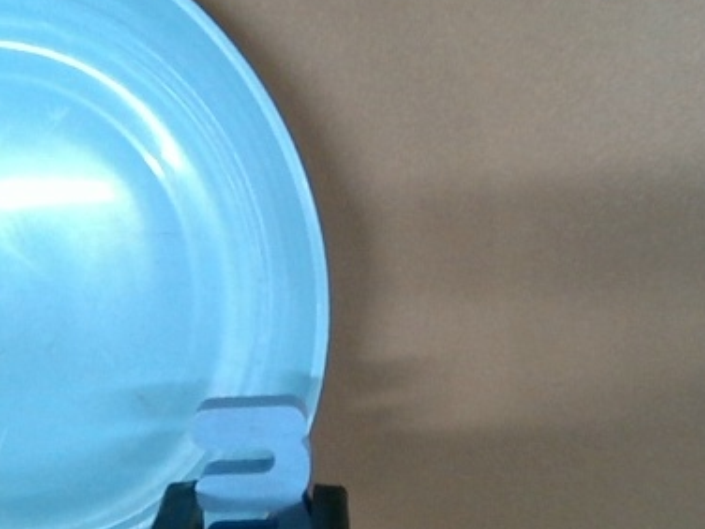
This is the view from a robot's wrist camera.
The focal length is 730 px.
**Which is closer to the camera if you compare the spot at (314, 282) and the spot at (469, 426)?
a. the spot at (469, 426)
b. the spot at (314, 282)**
b.

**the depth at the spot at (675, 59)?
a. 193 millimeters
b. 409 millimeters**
a.

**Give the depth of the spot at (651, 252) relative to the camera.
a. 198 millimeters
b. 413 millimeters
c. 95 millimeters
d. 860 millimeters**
a.

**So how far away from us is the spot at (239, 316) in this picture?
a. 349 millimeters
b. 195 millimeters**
b.

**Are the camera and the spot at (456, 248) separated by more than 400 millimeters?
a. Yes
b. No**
b.

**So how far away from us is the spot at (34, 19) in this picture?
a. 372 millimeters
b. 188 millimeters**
b.

